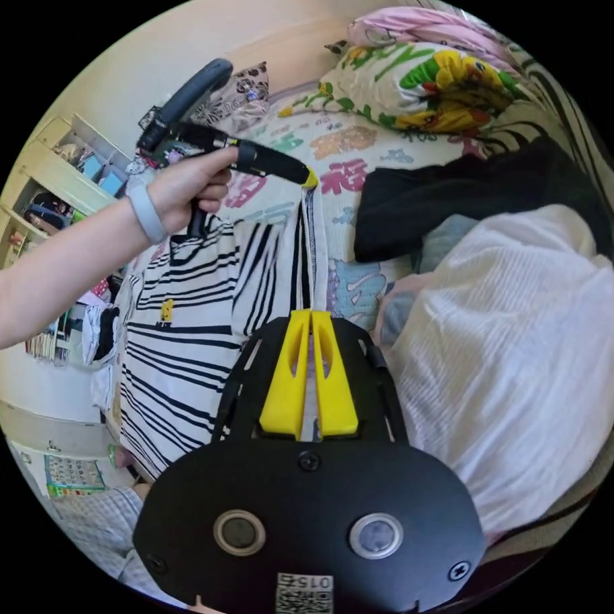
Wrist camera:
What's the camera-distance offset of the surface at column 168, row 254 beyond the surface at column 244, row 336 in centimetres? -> About 21.1 cm
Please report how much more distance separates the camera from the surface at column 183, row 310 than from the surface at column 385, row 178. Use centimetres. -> About 9.0 cm
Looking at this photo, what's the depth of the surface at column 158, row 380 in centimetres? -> About 32.5 cm
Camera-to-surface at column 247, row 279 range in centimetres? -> About 31.4 cm
